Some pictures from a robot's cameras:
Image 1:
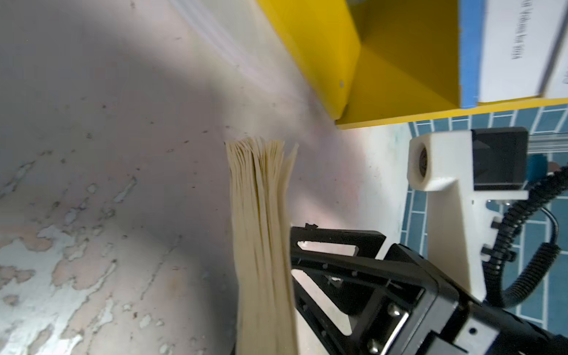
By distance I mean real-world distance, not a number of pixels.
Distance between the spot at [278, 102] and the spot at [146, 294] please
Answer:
about 18.7 cm
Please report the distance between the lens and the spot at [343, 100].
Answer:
about 34.4 cm
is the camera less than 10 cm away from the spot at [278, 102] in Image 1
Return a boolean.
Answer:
false
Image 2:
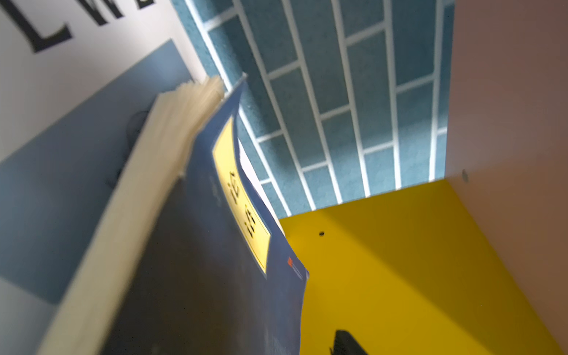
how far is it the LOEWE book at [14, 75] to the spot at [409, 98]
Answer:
about 31.8 cm
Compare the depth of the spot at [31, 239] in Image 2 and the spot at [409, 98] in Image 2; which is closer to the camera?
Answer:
the spot at [31, 239] in Image 2
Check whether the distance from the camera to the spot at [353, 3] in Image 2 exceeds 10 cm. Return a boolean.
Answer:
true
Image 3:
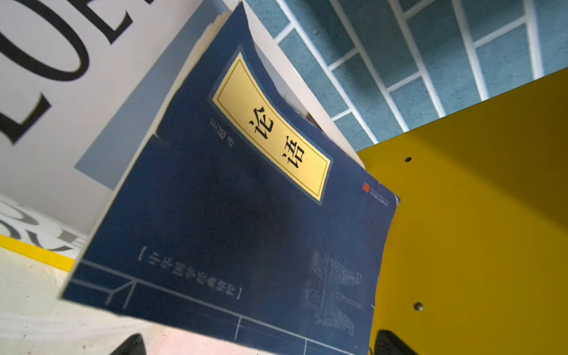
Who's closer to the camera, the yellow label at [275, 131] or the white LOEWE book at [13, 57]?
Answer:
the white LOEWE book
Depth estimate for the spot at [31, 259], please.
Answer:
about 20.9 cm
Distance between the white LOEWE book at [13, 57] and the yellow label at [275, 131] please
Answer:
about 11.4 cm
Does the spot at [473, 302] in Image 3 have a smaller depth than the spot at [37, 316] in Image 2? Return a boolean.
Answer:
false
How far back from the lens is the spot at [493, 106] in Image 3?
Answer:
about 22.8 cm
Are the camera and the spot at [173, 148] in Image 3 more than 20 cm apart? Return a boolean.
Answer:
false
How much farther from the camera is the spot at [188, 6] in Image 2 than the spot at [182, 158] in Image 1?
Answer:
8.0 cm
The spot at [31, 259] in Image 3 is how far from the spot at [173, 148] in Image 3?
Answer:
about 24.6 cm
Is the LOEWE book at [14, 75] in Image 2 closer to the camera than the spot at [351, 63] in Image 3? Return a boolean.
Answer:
true
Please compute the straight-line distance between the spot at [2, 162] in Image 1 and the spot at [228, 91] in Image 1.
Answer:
about 13.5 cm
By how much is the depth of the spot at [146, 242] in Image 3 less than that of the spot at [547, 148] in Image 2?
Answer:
5.1 cm
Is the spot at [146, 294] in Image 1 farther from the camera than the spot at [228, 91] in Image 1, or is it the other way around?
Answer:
the spot at [228, 91] in Image 1
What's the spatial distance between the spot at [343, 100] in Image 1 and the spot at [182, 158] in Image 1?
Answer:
about 24.9 cm
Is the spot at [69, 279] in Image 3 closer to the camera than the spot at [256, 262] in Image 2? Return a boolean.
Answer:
true
